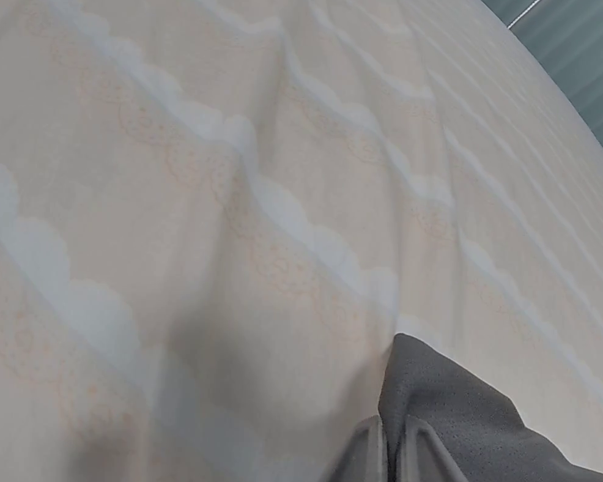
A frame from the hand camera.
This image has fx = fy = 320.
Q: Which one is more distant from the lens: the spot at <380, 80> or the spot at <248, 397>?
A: spot at <380, 80>
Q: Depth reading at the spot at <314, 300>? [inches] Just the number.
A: 4.4
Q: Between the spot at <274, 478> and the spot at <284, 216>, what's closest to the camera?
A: spot at <274, 478>
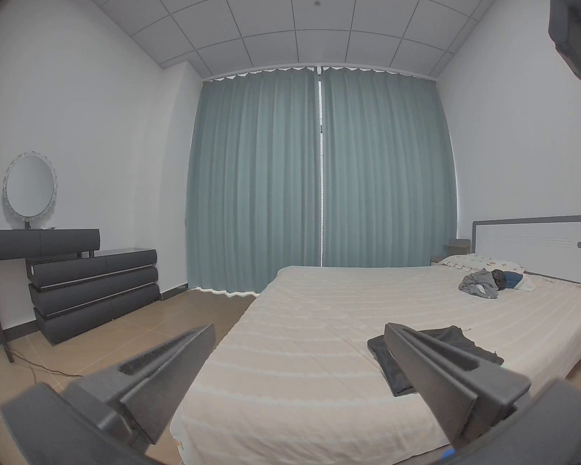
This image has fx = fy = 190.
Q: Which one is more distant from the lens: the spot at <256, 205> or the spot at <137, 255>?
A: spot at <256, 205>
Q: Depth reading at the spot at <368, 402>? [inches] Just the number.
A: 10.0
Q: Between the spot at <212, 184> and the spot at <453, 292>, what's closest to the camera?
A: spot at <453, 292>
